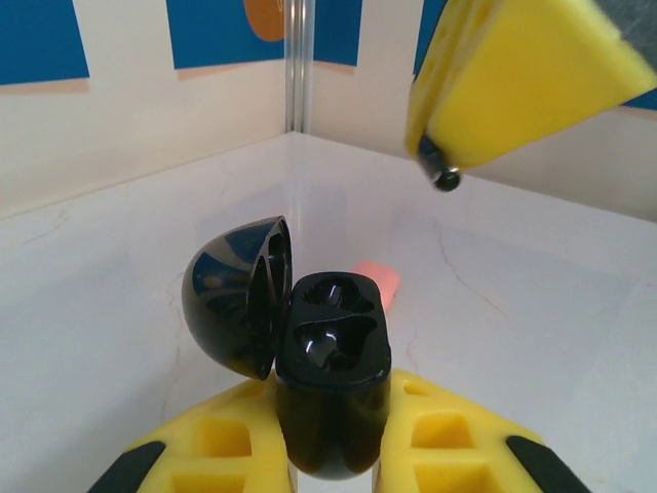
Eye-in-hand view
**what is distance of the spot at <549, 43> to the camera
Use millimeters. Leave out the unit.**
75

**Of the spot at <595, 356> and the spot at <372, 161>, which is a longer way from the camera?**
spot at <372, 161>

**Give the depth of the spot at <95, 371> relative to the camera. Use millimeters. Leave out the unit.**
267

**Check whether the spot at <472, 37> lies at a greater depth than the spot at <192, 227>. Yes or no?**
No.

